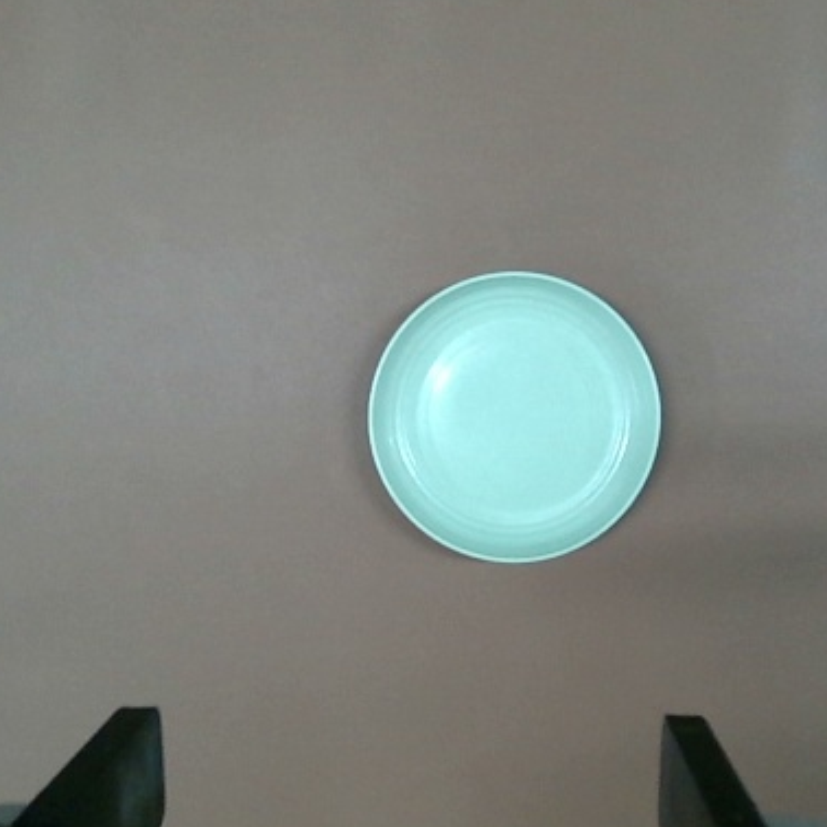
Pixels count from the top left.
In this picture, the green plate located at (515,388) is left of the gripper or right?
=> I'm going with right.
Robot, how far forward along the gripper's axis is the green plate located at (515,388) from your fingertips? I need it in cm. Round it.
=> Around 44 cm to go.
